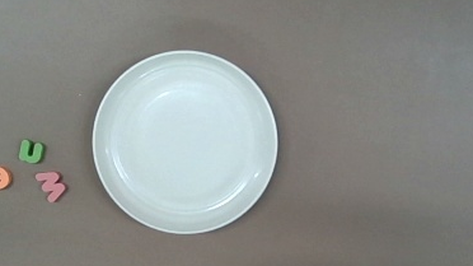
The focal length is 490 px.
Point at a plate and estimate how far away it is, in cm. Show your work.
Location: (183, 136)
Edges: (93, 142), (276, 142)
Size in pixels = 276 - 93 = 183 px
True size ≈ 19.6 cm
Distance = focal length * true size / size in pixels = 490 * 19.6 / 183 = 52.5 cm
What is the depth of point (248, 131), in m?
0.541
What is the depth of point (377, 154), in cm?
55.8
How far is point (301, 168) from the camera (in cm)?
56.0
